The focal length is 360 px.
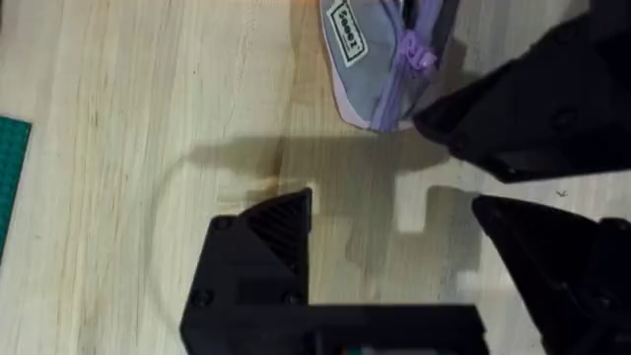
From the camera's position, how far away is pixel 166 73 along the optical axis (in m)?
0.280

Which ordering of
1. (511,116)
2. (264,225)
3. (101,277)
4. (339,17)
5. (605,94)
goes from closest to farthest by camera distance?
(605,94) → (511,116) → (264,225) → (339,17) → (101,277)

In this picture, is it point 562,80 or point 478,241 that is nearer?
point 562,80

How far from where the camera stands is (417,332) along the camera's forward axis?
0.101 m

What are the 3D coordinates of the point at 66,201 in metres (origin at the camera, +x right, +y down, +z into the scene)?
(-0.191, 0.016, 0.279)

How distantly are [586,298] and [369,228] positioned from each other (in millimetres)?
157

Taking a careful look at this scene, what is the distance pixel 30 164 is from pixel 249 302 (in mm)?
257

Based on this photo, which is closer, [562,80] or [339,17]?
[562,80]

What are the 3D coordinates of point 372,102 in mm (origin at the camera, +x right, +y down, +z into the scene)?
(39, -52, 238)

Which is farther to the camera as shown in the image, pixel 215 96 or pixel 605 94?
pixel 215 96

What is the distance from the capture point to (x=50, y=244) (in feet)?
0.916

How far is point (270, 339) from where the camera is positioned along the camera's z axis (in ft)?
0.352

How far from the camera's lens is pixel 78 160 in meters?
0.279

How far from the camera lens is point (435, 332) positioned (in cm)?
10.2

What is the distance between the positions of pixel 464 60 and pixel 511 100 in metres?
0.158

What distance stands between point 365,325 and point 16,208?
30.2 centimetres

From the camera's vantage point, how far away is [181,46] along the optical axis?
0.280 metres

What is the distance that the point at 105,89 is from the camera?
0.279 m

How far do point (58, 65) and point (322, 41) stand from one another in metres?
0.206

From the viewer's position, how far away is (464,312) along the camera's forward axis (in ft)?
0.346

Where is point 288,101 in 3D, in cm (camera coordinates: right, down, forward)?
(-1.9, -6.3, 28.1)

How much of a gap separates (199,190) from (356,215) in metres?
0.124

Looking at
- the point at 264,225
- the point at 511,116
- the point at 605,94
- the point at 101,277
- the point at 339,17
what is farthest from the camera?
the point at 101,277
